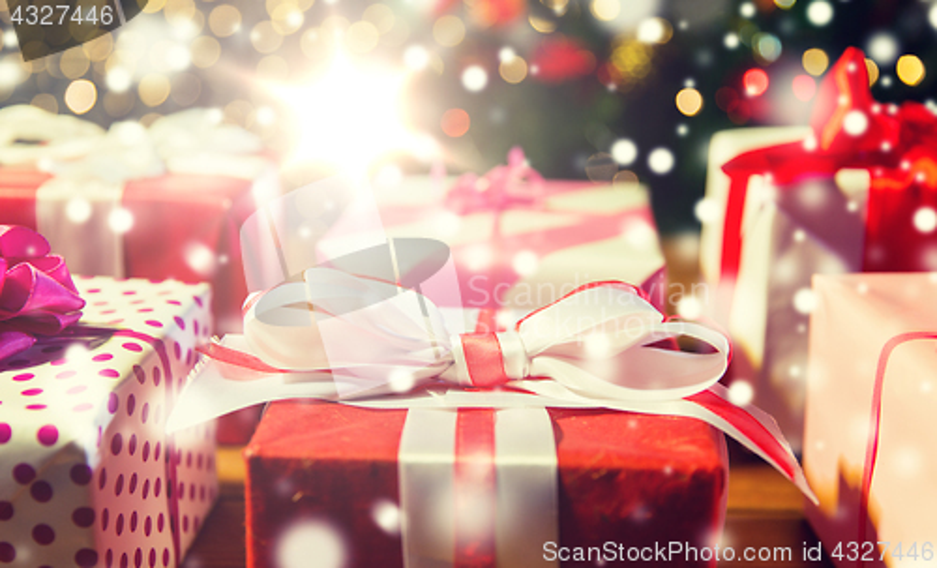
the gift box at pixel (527, 231) to the ribbon tail at pixel (696, 407) straight line: 20.7 centimeters
